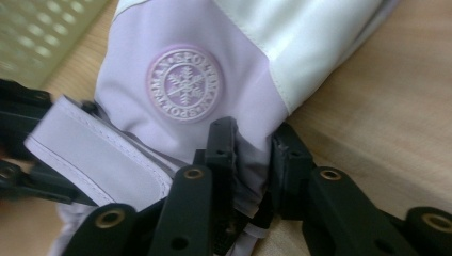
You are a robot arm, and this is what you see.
| the round badge @ [184, 83] width | 30 millimeters |
